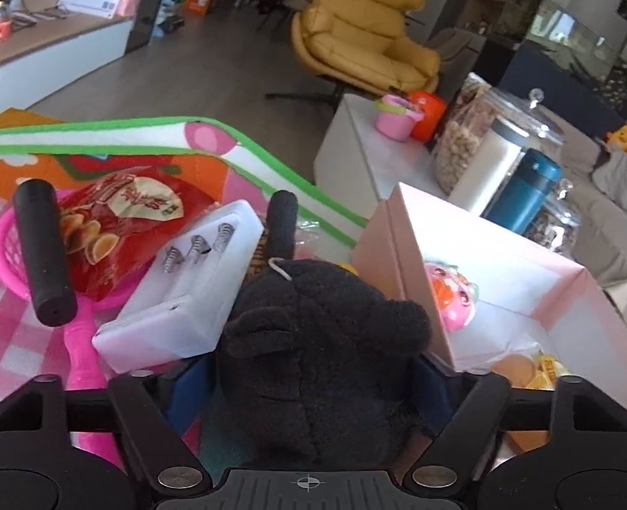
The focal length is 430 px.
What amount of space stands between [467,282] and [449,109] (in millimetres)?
903

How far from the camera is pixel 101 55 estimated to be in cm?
169.7

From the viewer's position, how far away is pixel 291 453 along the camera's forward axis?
110mm

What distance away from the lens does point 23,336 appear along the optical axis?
0.509ft

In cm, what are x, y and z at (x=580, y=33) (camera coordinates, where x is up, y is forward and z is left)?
(132.9, 199.4, -162.7)

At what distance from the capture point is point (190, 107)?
178.1 centimetres

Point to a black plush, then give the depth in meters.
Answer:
(311,357), 0.115 meters

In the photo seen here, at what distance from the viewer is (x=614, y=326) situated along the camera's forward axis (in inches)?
10.54

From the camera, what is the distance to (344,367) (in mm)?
116

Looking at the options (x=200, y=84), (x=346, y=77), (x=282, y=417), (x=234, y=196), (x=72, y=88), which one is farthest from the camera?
(x=200, y=84)

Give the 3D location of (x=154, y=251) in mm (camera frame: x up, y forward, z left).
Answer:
(1, 171, 66)

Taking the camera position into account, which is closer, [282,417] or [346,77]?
[282,417]

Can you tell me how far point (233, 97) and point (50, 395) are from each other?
2.168m

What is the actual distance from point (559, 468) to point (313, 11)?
2084 millimetres

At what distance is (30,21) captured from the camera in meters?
1.189

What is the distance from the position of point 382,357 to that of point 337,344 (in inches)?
0.53

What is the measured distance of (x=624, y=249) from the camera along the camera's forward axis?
4.174 feet

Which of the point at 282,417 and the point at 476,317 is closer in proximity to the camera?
the point at 282,417
